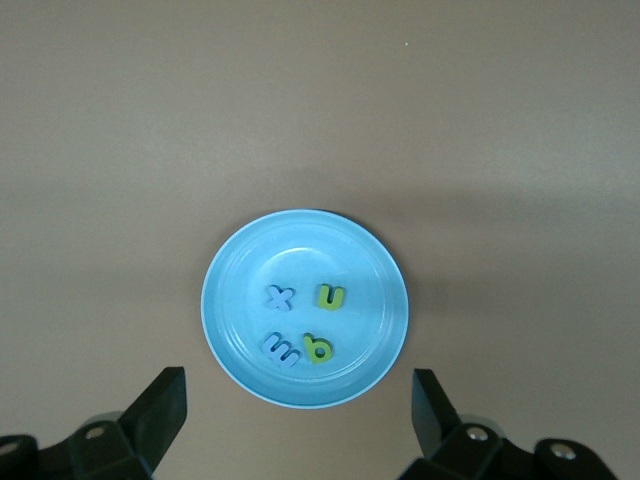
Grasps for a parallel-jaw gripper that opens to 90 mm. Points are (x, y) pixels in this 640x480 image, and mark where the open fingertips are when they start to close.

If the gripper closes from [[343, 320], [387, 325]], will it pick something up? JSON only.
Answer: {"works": false, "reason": "misses"}

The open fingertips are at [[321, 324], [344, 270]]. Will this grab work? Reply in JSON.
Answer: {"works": true}

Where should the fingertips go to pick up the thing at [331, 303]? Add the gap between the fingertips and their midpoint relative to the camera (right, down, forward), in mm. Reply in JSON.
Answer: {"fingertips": [[307, 292], [353, 301]], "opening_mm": 47, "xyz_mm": [7, 53, 390]}

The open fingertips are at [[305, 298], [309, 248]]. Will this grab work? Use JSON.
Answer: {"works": false, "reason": "misses"}

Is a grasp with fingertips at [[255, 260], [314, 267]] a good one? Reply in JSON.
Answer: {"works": false, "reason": "misses"}

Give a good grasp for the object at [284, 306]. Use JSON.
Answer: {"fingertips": [[256, 294], [303, 303]]}

